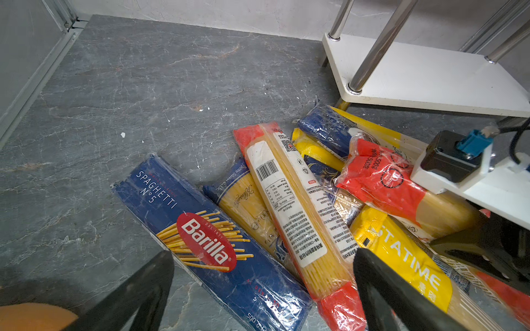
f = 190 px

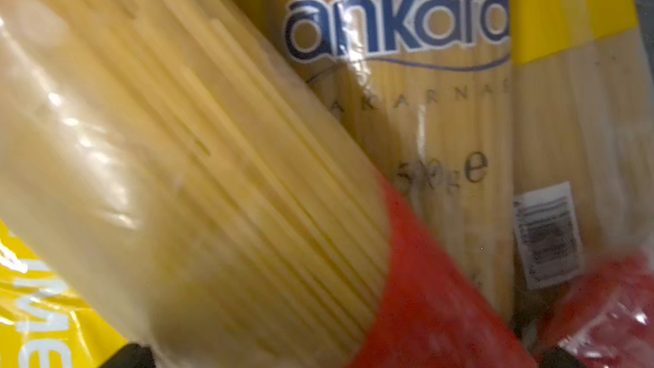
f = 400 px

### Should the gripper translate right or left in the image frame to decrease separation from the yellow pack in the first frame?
Right.

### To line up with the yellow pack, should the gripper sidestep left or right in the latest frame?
Left.

